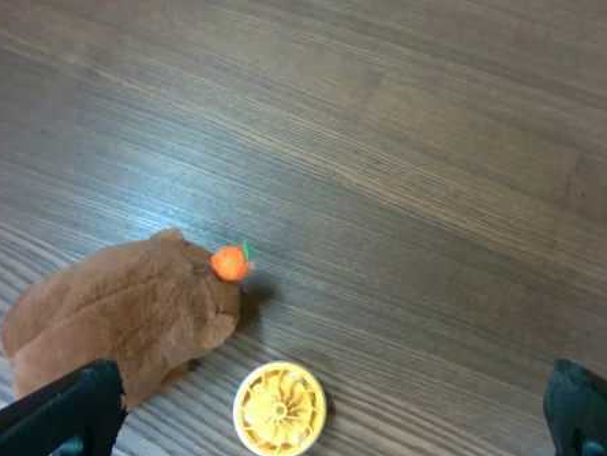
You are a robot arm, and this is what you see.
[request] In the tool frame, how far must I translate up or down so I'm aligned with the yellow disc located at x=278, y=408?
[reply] 5.0 inches down.
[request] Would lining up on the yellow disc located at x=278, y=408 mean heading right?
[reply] Nope.
